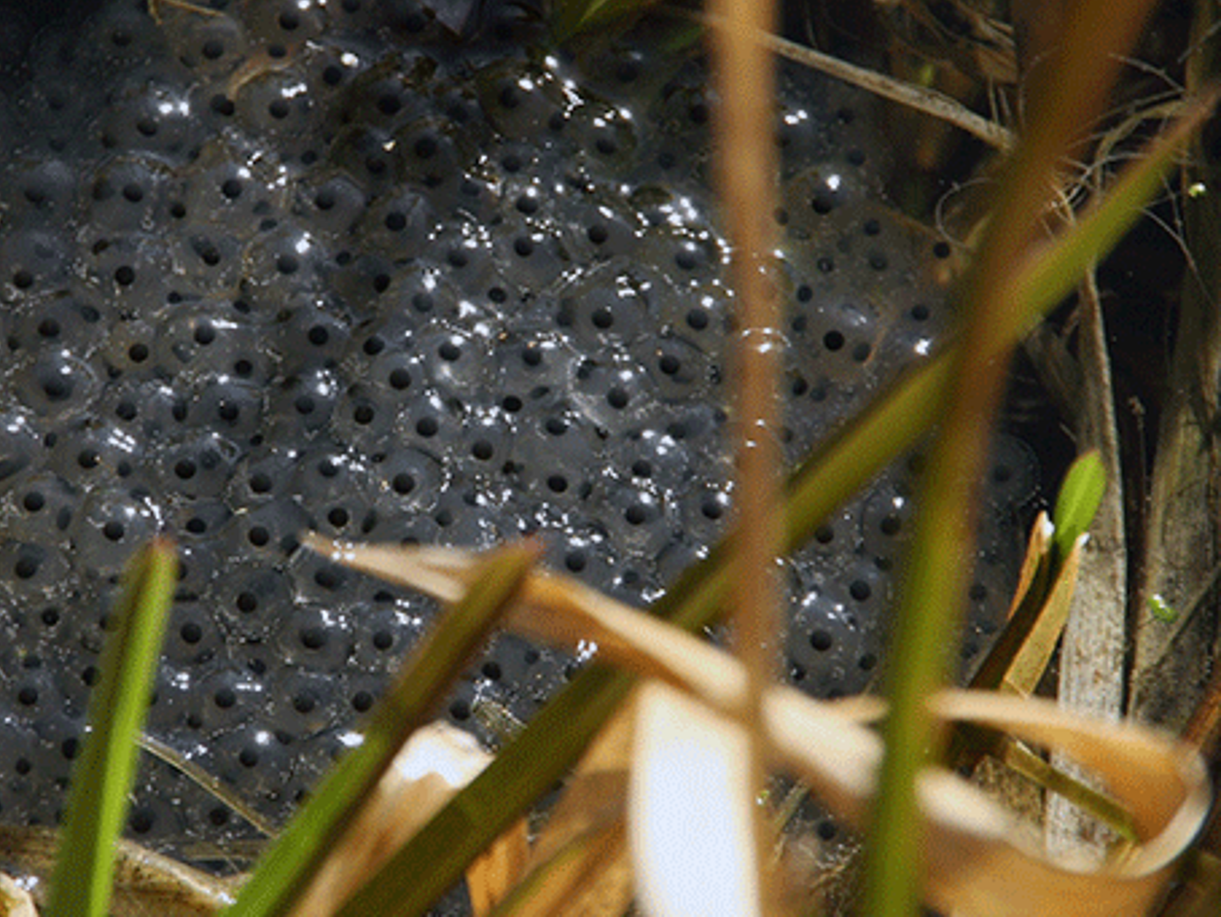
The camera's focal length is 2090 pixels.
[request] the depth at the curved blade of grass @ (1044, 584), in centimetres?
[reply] About 29 cm
